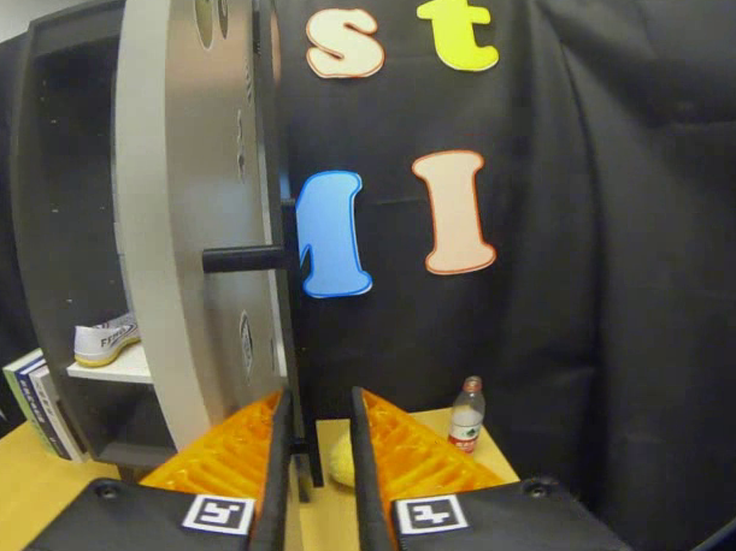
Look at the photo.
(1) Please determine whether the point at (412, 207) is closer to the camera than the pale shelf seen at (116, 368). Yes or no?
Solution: no
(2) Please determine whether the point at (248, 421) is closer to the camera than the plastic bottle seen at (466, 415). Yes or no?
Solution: yes
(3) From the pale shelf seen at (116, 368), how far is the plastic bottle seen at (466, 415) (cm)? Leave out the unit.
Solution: 57.1
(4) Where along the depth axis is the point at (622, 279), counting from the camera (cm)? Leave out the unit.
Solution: 71.5
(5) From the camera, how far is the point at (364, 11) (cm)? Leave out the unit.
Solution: 73.0
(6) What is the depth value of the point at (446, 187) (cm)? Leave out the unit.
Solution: 80.9
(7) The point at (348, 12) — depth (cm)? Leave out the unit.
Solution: 72.8
